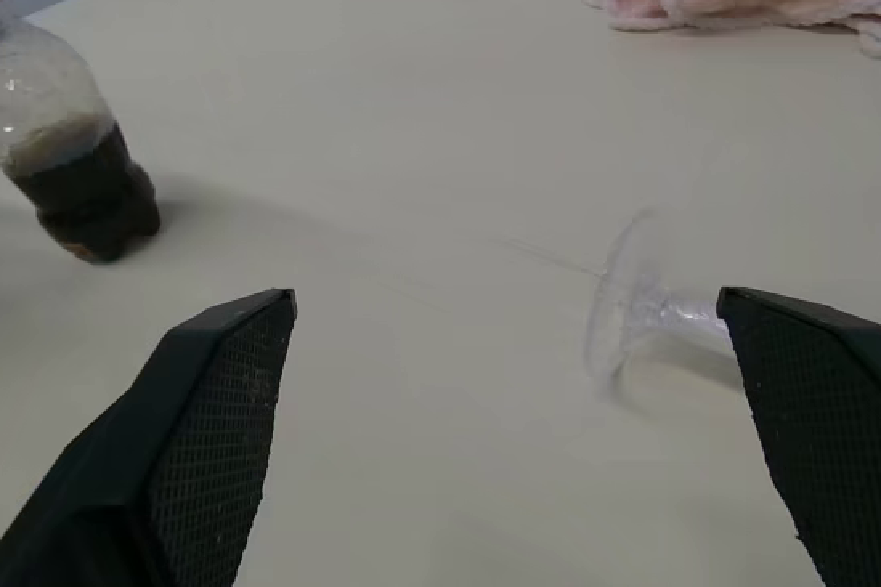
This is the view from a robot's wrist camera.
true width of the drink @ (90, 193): 2.2 in
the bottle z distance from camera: 11.7 in
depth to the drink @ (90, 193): 13.0 in
